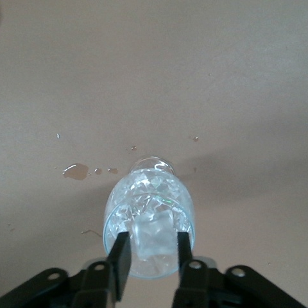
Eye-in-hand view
**Question:** Along the viewing direction, how far away is point (217, 231)? Give it in meters. Answer in JSON.
**Answer:** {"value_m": 0.376}

**Question:** Checking: how far is point (274, 182) from my camera right now? Give it in meters. Answer in JSON.
**Answer:** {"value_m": 0.367}

**Question:** Tell me if point (298, 254) is beyond 0.2 m from the camera. Answer in JSON.
**Answer:** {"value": true}

**Question:** What's the depth of point (96, 278) in this frame? Give it in meters. Answer in JSON.
**Answer:** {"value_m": 0.109}

**Question:** Depth of point (23, 161) from the viewer? Give it in meters. Answer in JSON.
**Answer:** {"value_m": 0.369}

